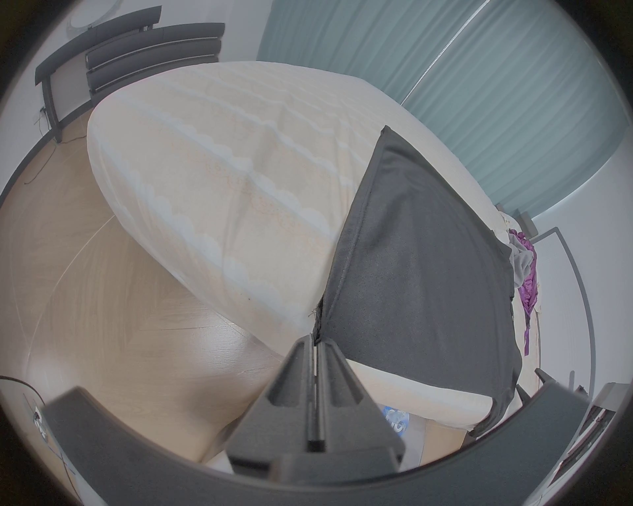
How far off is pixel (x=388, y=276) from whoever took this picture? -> 161 millimeters
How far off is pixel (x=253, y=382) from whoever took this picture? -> 403 millimeters
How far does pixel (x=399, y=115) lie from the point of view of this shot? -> 590 millimeters
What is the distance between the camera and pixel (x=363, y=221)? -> 173 millimeters
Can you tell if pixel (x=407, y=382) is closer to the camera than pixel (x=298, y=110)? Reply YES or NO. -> YES
